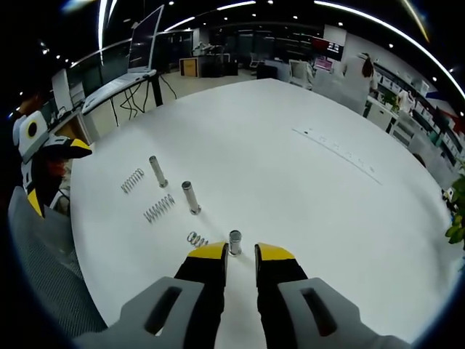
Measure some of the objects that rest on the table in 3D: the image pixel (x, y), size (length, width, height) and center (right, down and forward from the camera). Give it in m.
- metal pin: [195, 209], [0.014, 0.009, 0.059], [-0.052, 0.034, 0.194] m

